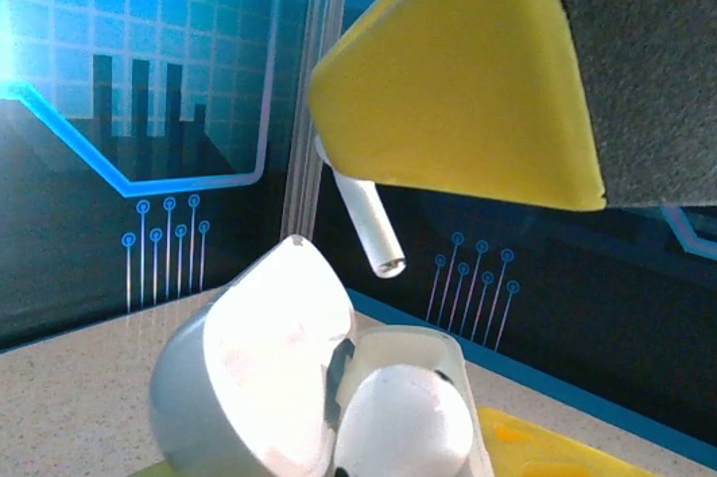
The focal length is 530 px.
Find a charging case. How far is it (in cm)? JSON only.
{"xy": [258, 379], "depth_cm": 5.9}
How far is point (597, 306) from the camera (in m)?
0.635
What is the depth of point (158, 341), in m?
0.589
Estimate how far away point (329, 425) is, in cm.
6.6
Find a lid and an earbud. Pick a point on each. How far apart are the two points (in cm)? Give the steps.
Lid: pixel (275, 329), depth ≈ 7.0 cm
Earbud: pixel (407, 430), depth ≈ 5.8 cm
Gap in the image plane ≈ 2.0 cm
Depth gap = 7.0 − 5.8 = 1.2 cm
Distance = √(gap in the image plane² + depth gap²) = √(2.0² + 1.2²) = 2.3 cm
